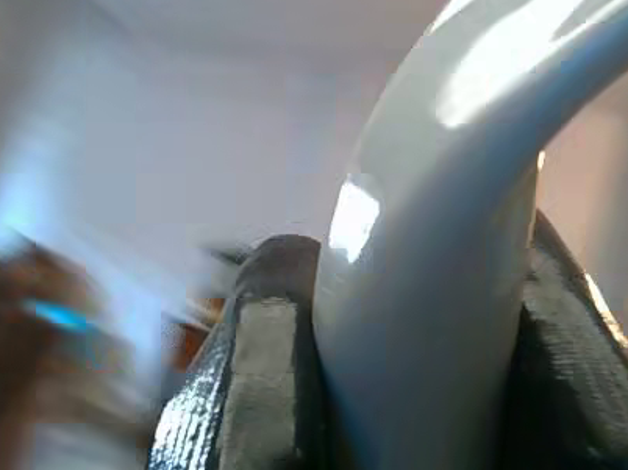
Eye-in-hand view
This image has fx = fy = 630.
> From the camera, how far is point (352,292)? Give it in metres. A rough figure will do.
~0.06 m.
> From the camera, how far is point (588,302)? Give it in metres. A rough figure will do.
~0.07 m.
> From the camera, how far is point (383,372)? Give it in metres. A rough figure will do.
~0.06 m.
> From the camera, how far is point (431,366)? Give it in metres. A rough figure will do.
~0.06 m.
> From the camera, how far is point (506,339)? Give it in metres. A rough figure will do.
~0.06 m.
